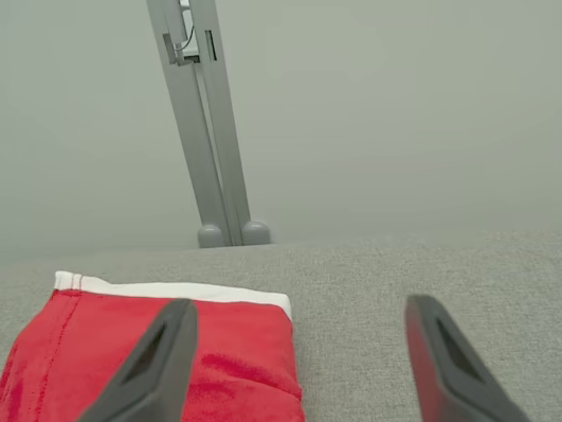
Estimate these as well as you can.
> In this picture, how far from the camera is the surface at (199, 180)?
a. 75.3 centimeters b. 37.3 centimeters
a. 75.3 centimeters
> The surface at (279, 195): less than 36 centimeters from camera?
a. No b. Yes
a. No
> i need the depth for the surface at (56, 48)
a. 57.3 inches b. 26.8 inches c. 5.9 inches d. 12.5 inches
b. 26.8 inches
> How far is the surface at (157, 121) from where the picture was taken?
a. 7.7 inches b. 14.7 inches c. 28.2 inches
c. 28.2 inches
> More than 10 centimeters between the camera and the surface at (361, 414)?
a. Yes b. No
a. Yes
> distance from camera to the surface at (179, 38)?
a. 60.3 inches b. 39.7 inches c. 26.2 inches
c. 26.2 inches
